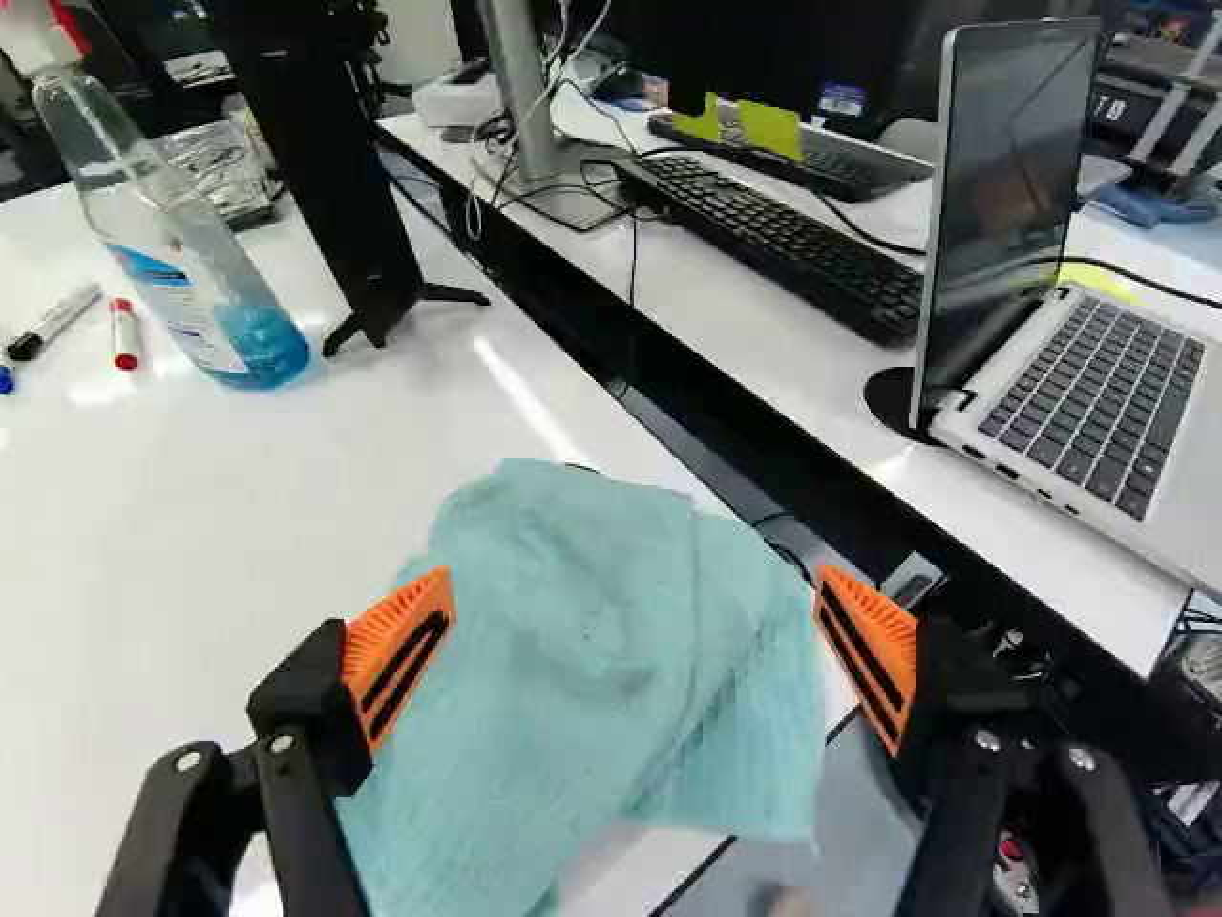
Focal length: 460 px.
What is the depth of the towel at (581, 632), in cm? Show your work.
True size ~ 17.4 cm
Endpoints: (581, 469), (581, 845)
Apparent size = 845 - 469 = 376 px
Depth = focal length * true size / apparent size = 460 * 17.4 / 376 = 21.3 cm
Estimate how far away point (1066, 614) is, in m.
0.25
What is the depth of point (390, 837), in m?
0.18
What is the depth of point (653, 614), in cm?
20.9
